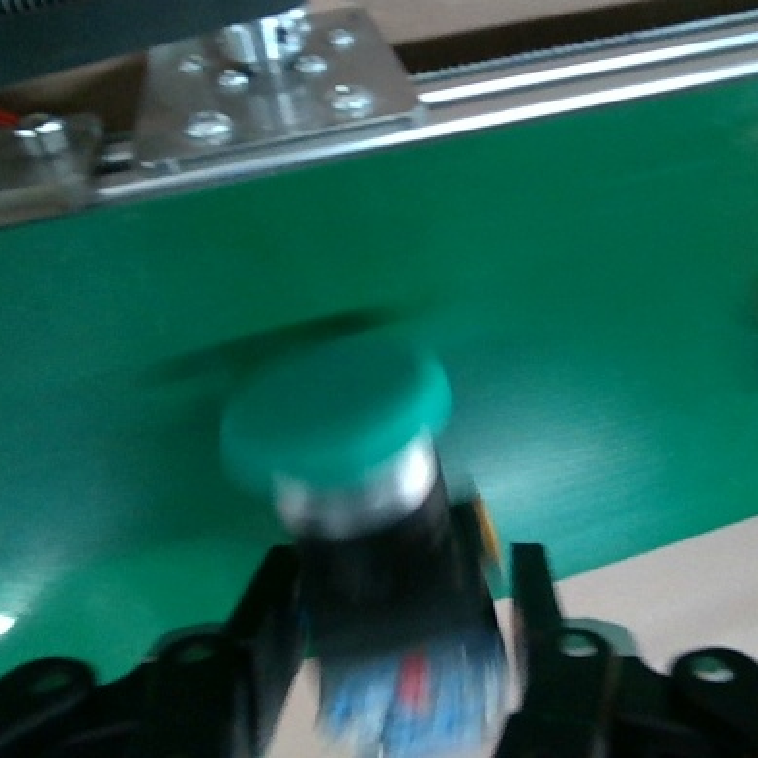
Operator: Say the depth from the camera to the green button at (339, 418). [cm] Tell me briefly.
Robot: 12.7 centimetres, roughly.
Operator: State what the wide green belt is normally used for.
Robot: It is normally used to carry items along a conveyor.
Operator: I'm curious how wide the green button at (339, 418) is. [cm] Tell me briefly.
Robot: Somewhere near 4.1 centimetres.
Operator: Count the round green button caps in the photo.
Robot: One
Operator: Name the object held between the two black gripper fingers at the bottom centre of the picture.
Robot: A green push button
